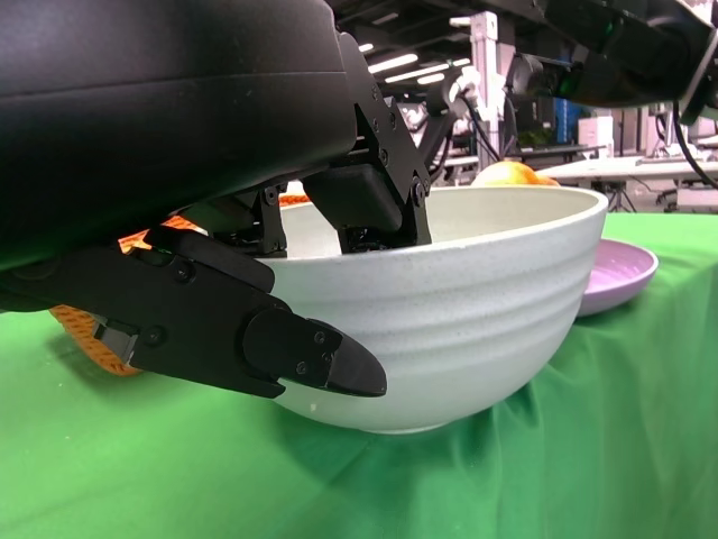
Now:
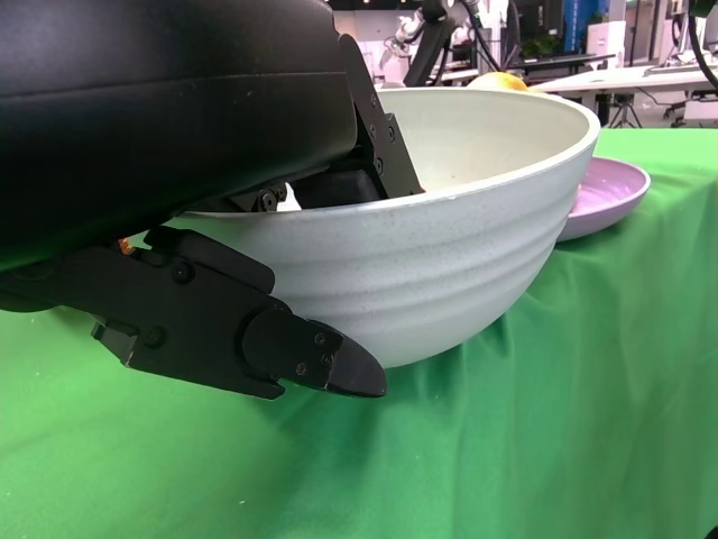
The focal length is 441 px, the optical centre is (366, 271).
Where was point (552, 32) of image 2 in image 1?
[546, 125]
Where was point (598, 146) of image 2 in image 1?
[605, 228]
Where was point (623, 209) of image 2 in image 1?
[634, 287]
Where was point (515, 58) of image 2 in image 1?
[512, 148]
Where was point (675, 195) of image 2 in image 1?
[682, 276]
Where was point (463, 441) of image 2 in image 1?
[502, 512]
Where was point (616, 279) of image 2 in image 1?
[634, 354]
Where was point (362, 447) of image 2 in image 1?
[402, 516]
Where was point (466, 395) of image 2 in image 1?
[500, 465]
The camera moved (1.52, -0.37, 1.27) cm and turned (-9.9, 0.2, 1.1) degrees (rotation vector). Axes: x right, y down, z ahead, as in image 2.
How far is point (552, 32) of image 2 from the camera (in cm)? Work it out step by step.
In image 1: (546, 125)
Lens distortion: small
With the camera's turn undone = (546, 125) rotated by (9.9, -0.2, -1.1) degrees = (554, 31)
Parallax in x = 554 - 552 = 2 px, too small to triangulate
Estimated depth: about 308.3 cm
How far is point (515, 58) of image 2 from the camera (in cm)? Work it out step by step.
In image 1: (512, 148)
Lens distortion: small
With the camera's turn undone = (512, 148) rotated by (9.9, -0.2, -1.1) degrees = (517, 58)
Parallax in x = 517 - 515 = 2 px, too small to triangulate
Estimated depth: about 275.6 cm
